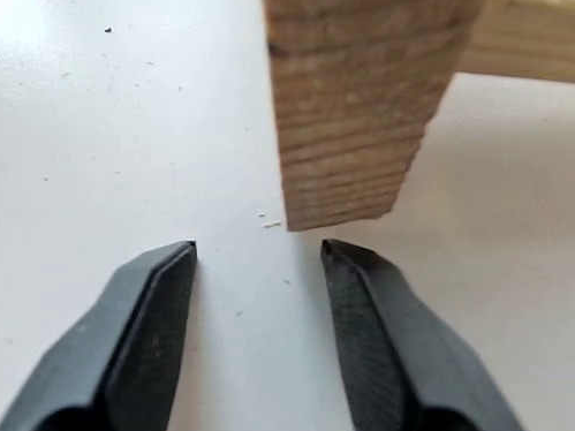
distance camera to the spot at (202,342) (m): 0.091
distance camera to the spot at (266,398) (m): 0.086
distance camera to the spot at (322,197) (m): 0.085
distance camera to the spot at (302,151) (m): 0.067
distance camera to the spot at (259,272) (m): 0.100
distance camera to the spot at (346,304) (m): 0.078
